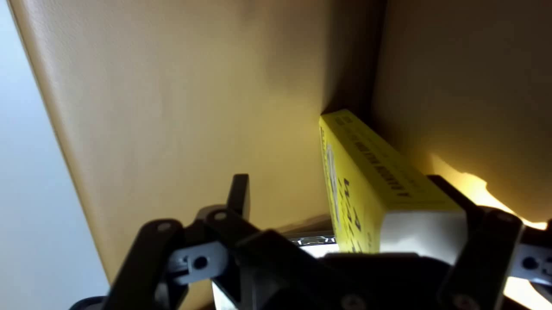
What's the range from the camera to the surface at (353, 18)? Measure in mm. Its depth is about 268 mm.
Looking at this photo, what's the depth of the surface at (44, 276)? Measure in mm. The surface at (44, 276) sits about 1669 mm away.
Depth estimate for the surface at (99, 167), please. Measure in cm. Estimated at 25.2 cm.
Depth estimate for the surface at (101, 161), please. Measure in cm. It's roughly 25.0 cm from the lens.
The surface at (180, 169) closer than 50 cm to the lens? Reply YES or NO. YES
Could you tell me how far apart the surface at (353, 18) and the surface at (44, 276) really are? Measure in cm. Close to 205.4 cm.
